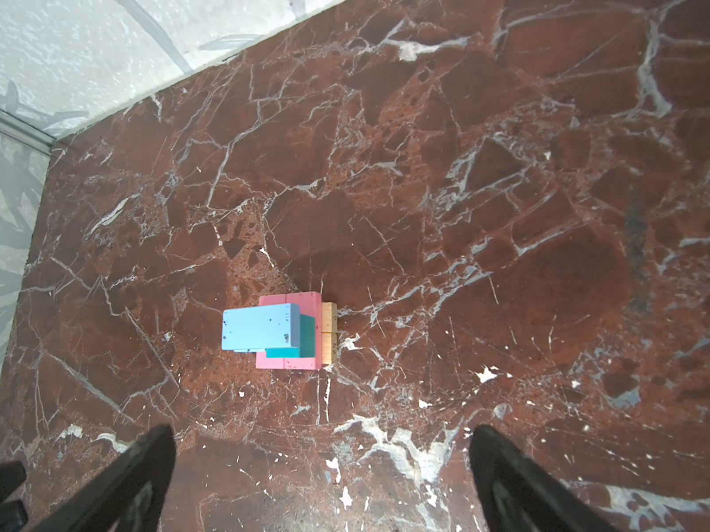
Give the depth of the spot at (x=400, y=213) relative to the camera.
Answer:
0.279 m
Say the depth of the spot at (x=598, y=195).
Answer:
0.239 m
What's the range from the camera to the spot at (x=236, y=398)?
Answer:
0.286 m
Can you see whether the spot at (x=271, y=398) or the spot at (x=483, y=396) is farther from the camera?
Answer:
The spot at (x=271, y=398)
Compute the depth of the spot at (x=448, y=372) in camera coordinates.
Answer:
0.239 m
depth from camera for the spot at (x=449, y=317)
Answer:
0.248 m
